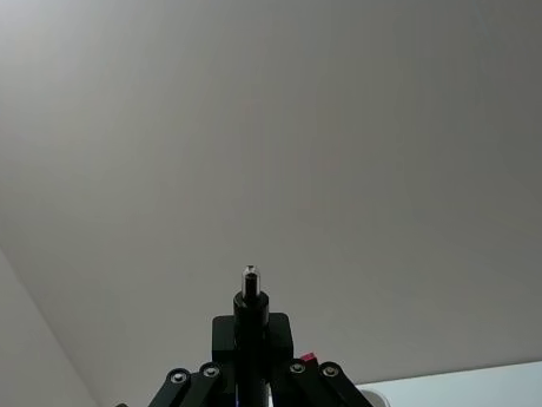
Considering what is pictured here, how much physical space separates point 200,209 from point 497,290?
1.116 ft

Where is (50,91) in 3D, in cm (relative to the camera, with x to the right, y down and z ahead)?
(-31.6, -16.0, 63.7)

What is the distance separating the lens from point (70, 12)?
567 millimetres

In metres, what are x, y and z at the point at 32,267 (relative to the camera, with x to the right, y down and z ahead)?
(-0.447, 0.120, 0.841)

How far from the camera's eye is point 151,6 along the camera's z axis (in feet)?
1.669

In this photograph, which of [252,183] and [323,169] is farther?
[252,183]

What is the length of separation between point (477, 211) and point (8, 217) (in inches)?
30.29

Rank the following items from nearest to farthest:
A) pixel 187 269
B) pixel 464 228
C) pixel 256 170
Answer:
pixel 464 228 → pixel 256 170 → pixel 187 269

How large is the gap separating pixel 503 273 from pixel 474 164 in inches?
4.23

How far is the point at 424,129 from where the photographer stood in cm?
42.6

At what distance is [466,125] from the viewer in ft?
1.343

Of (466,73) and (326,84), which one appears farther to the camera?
(326,84)

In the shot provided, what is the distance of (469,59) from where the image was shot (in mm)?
388

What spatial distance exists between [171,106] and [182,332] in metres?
0.344

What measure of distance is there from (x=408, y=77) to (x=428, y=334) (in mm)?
269

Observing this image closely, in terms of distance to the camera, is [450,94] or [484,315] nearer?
[450,94]

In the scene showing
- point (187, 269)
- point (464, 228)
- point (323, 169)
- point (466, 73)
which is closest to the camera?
point (466, 73)

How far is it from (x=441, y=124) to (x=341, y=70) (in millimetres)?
104

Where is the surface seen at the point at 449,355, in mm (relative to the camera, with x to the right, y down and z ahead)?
(186, 159, 503)

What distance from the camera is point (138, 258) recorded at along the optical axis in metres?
0.682

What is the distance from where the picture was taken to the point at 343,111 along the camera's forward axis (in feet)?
1.494

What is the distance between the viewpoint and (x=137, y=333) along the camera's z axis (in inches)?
29.67

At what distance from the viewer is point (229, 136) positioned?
0.528m
